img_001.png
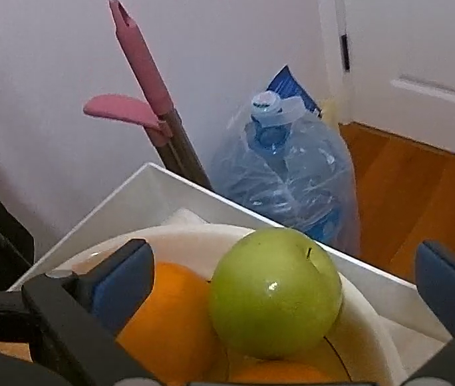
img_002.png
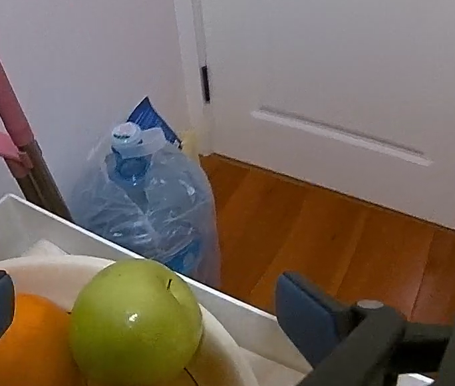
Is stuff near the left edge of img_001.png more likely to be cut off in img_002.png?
yes

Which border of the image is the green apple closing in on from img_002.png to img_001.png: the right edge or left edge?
right edge

